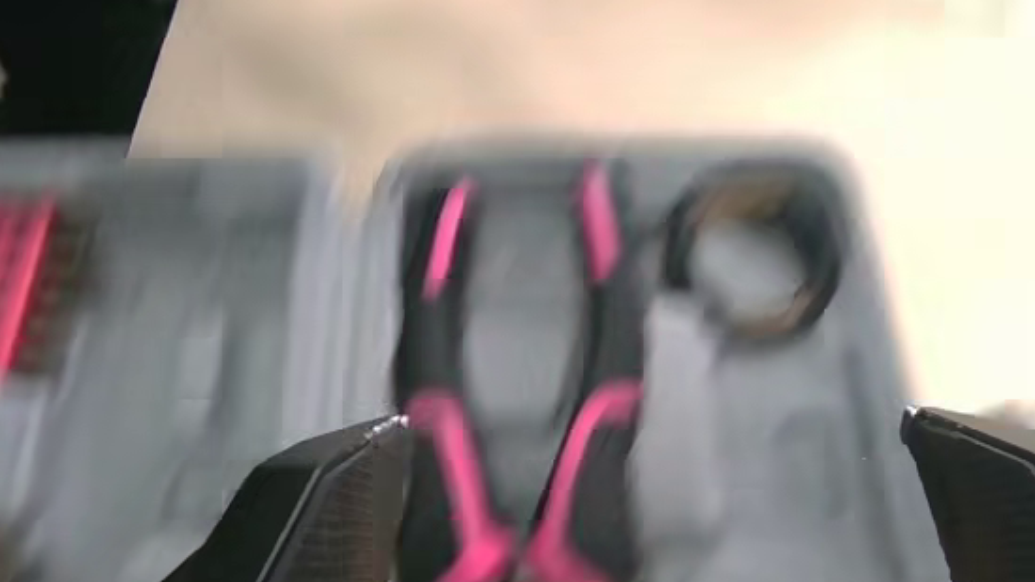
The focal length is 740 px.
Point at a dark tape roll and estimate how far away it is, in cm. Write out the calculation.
Pixel: (781, 200)
Opposite edges: (667, 244), (841, 261)
Span in pixels = sqrt((841 - 667)^2 + (261 - 244)^2) = 175 px
Physical span ≈ 4.6 cm
Distance from the camera = focal length * physical span / span in pixels = 740 * 4.6 / 175 = 19.5 cm
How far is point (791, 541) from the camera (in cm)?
16.4
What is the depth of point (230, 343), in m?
0.179
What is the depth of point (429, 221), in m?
0.186
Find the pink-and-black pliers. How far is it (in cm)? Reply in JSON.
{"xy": [460, 552], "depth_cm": 15.1}
